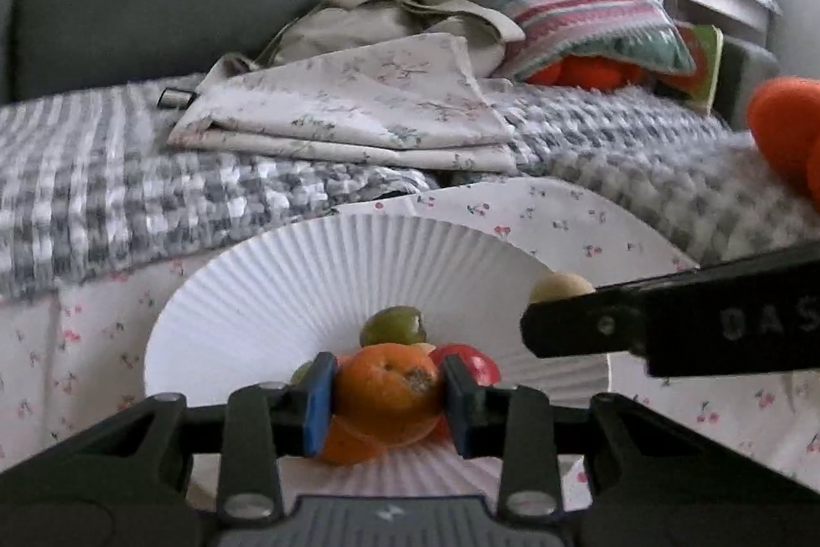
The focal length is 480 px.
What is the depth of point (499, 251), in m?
0.284
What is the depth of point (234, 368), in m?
0.222
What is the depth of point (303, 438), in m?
0.099
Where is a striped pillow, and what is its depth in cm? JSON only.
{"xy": [573, 2], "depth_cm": 54.9}
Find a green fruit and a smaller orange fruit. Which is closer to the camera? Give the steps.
Green fruit: pixel (401, 323), depth ~ 24.3 cm
Smaller orange fruit: pixel (387, 393), depth ~ 12.4 cm
Depths: 12.4 < 24.3
Closer to the camera: smaller orange fruit
